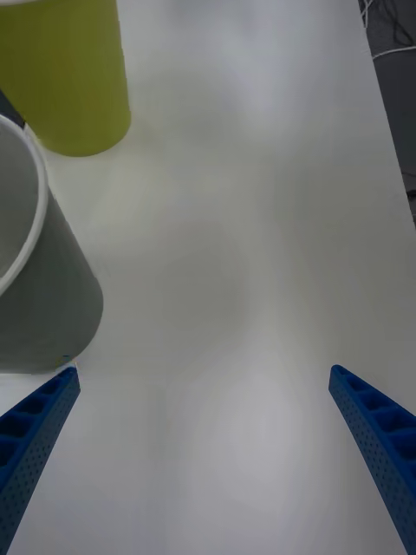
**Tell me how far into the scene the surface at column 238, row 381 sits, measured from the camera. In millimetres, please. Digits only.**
408

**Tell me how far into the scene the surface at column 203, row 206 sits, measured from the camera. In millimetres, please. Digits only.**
504

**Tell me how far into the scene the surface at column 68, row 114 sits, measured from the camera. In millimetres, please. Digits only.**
452

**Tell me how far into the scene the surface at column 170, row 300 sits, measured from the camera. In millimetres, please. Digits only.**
447

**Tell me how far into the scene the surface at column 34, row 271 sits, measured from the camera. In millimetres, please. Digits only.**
236

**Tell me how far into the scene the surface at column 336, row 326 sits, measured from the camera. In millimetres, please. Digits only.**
436

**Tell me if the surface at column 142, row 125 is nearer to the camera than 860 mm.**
yep

